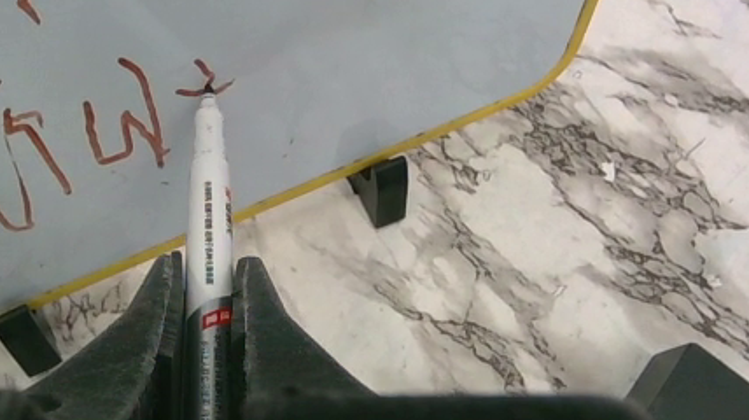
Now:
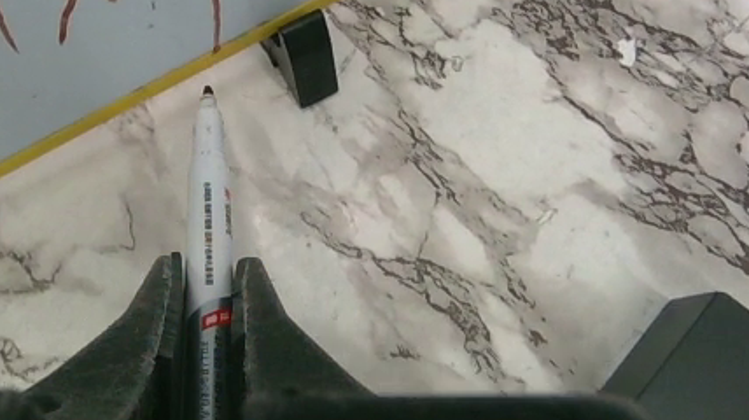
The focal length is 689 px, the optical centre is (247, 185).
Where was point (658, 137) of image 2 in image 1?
[636, 234]
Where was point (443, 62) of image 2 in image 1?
[476, 173]
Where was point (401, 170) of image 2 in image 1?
[449, 254]
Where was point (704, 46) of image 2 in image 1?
[662, 169]
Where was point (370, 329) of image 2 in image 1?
[432, 376]
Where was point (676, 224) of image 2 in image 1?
[653, 299]
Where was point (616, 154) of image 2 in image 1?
[607, 246]
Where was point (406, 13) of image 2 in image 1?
[446, 136]
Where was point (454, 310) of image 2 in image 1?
[495, 361]
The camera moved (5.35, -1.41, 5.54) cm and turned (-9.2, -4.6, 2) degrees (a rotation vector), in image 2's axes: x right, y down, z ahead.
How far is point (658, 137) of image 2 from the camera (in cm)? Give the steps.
In image 1: (636, 234)
Lens distortion: small
Corrected for the turn = (636, 234) rotated by (9.2, 4.6, -2) degrees = (714, 107)
Disparity in x = 714 - 658 = 56 px
Pixels from centre = 714 - 247 = 467 px
Depth = (focal length · move right - pixels from centre · move ahead) / disparity = (689 · 5.35 - 467 · 5.54) / 56 = (3686.15 - 2587.18) / 56 = 1098.97 / 56 = 19.6 cm
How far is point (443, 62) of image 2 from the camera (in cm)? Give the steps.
In image 1: (476, 173)
Lens distortion: small
Corrected for the turn = (476, 173) rotated by (9.2, 4.6, -2) degrees = (541, 49)
Disparity in x = 541 - 443 = 98 px
Pixels from centre = 541 - 247 = 294 px
Depth = (focal length · move right - pixels from centre · move ahead) / disparity = (689 · 5.35 - 294 · 5.54) / 98 = (3686.15 - 1628.76) / 98 = 2057.39 / 98 = 21.0 cm
